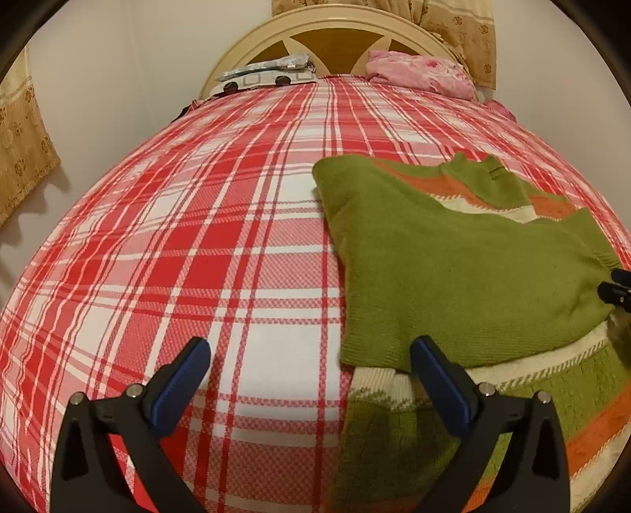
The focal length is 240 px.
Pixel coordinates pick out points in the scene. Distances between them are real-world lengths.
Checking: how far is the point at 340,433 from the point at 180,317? 11.6 cm
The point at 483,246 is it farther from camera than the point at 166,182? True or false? false
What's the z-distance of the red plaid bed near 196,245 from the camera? 18.0 cm
